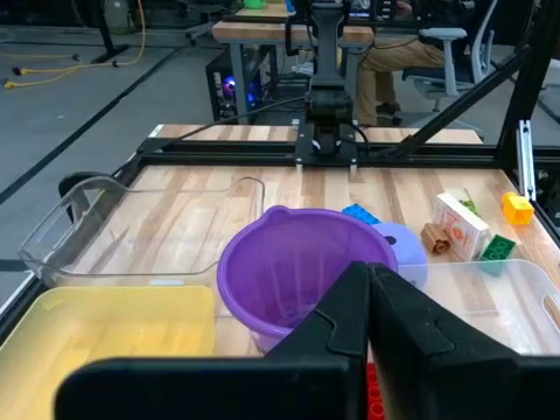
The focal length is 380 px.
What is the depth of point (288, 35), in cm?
170.3
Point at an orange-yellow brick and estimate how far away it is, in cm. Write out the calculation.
Pixel: (517, 208)
Opposite edges: (518, 195), (518, 224)
Size in pixels = 224 − 195 = 29 px
Real size ≈ 5.0 cm
Distance from the camera = focal length × real size / size in pixels = 380 × 5.0 / 29 = 65.5 cm
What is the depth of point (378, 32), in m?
1.934
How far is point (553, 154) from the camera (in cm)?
78.6
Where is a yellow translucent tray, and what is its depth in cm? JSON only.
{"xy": [84, 324], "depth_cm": 44.4}
